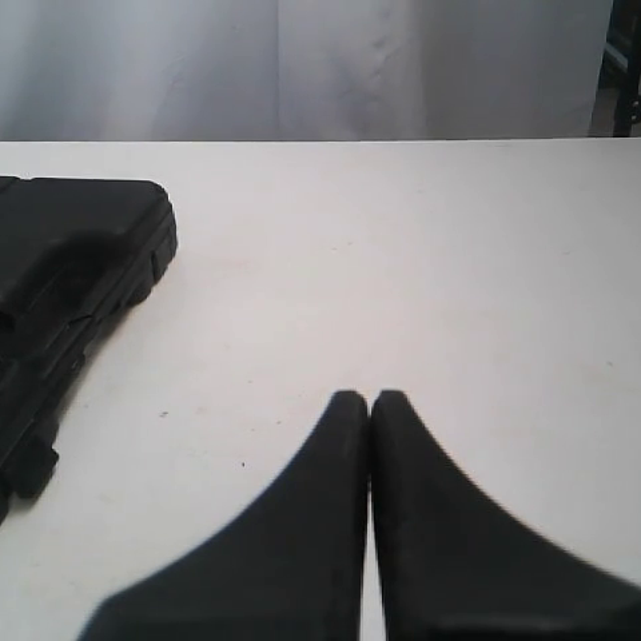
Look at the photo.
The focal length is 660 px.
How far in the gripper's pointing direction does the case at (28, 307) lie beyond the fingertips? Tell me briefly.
0.252 metres from the fingertips.
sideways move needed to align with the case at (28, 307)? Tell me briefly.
Close to 0.186 metres to the left.
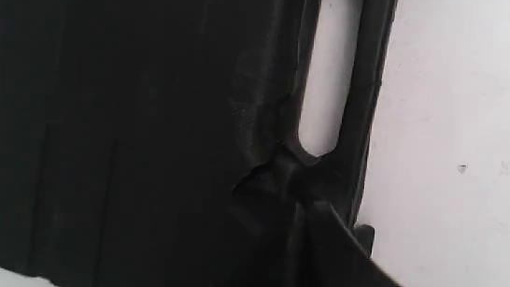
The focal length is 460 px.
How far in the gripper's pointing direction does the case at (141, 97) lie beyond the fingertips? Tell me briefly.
0.105 metres from the fingertips.
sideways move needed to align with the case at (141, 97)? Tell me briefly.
Close to 0.072 metres to the left.
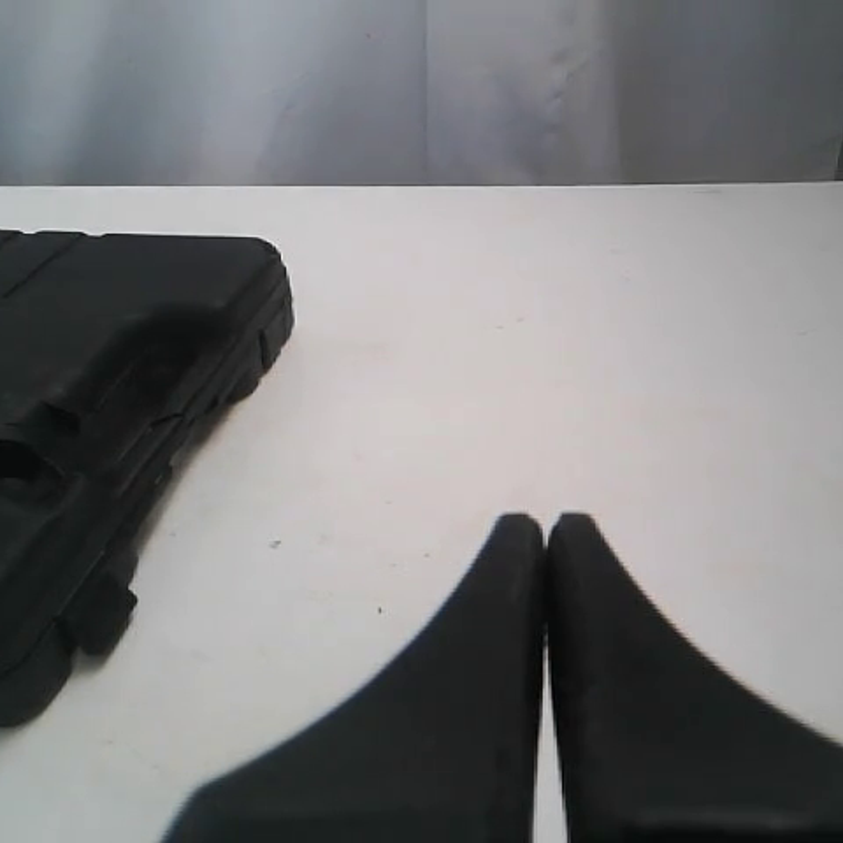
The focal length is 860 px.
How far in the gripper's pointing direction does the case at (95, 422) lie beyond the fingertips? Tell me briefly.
0.246 metres from the fingertips.
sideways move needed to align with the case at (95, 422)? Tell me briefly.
Close to 0.186 metres to the left.
